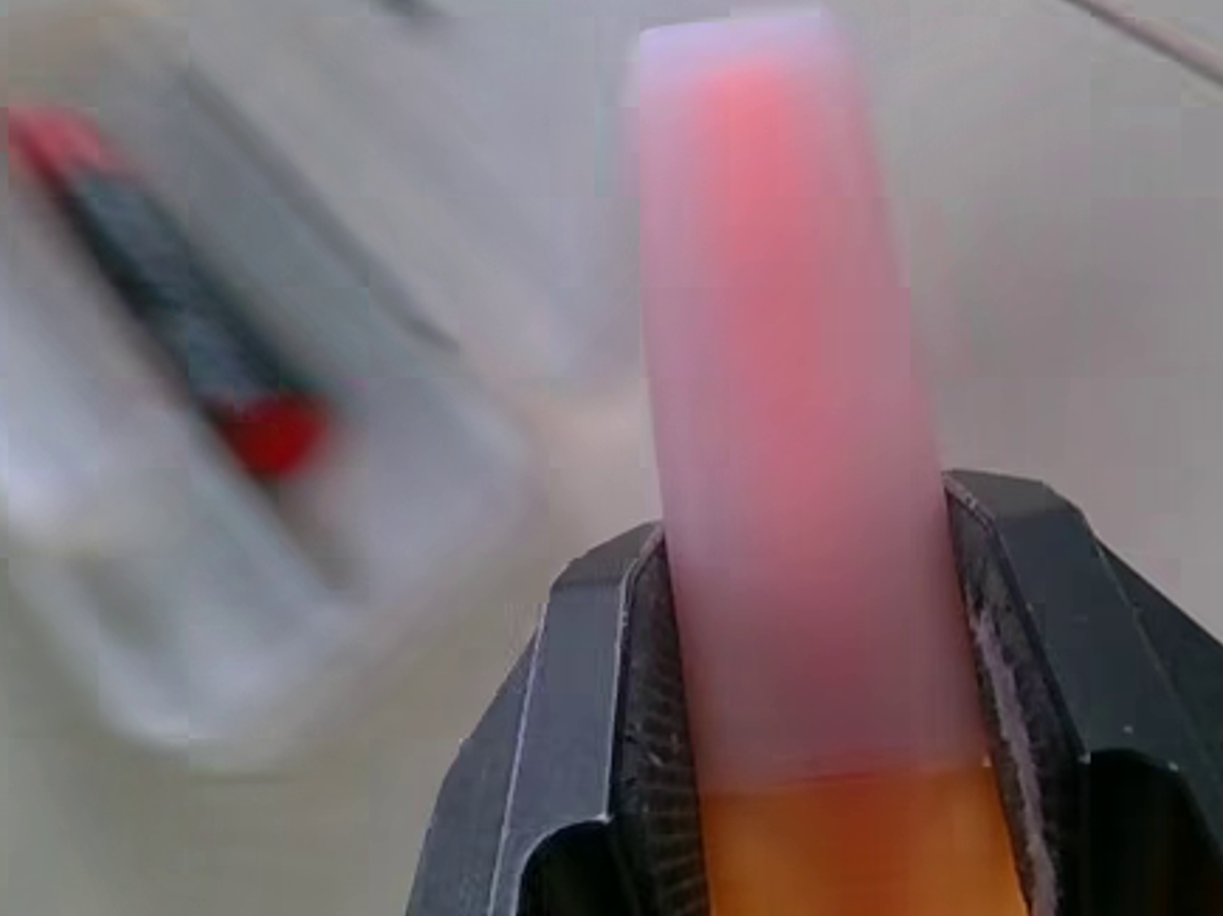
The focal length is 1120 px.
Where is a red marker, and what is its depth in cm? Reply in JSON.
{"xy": [263, 412], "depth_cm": 20.1}
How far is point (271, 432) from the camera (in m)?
0.200
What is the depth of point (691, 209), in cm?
9.8
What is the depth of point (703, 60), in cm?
10.6
